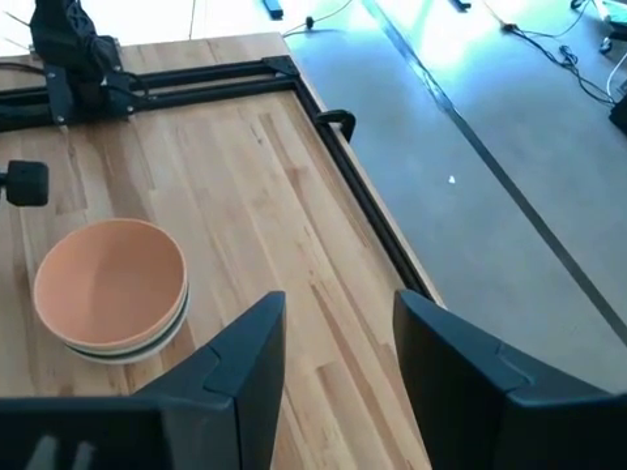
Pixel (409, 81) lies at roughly 2.41 metres from the camera.
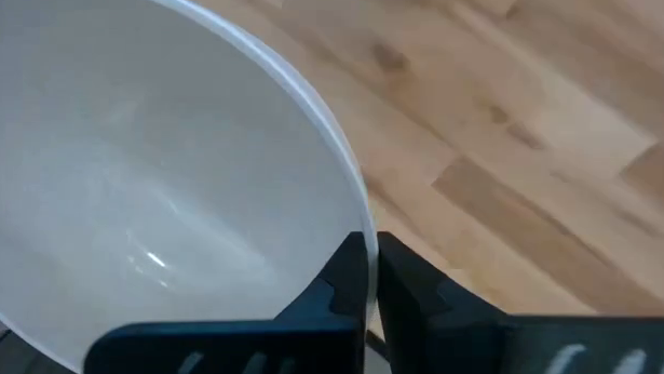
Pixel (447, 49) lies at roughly 0.28 metres from the camera.
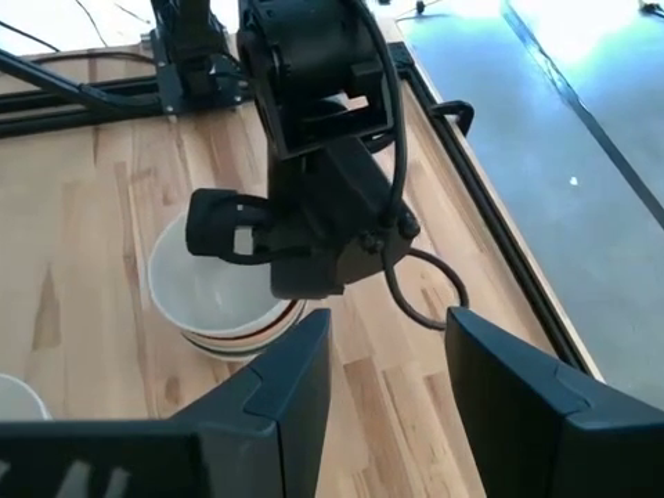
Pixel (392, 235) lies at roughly 0.28 metres from the camera.
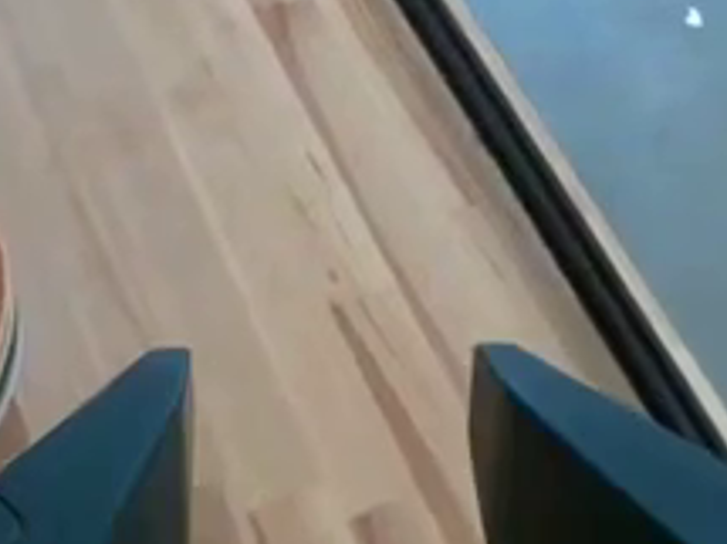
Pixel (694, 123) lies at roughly 1.90 metres from the camera.
